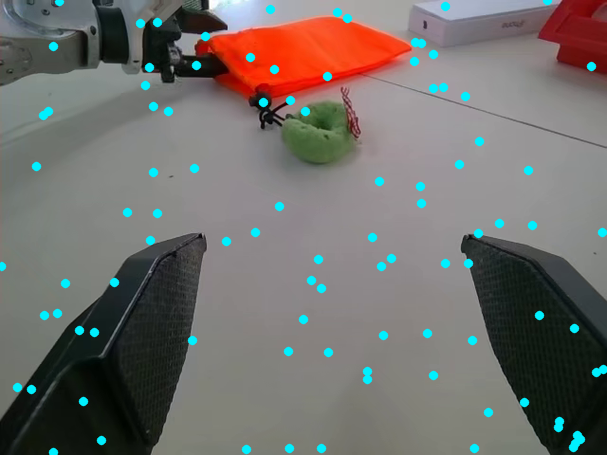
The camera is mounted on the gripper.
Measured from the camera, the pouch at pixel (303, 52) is 16 inches away.
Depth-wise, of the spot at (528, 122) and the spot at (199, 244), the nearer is the spot at (199, 244).
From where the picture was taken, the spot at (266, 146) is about 12 inches away.
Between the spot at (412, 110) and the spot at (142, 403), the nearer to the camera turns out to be the spot at (142, 403).
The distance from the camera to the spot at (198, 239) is 4 inches.
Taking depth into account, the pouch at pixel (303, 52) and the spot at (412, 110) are 6 inches apart.
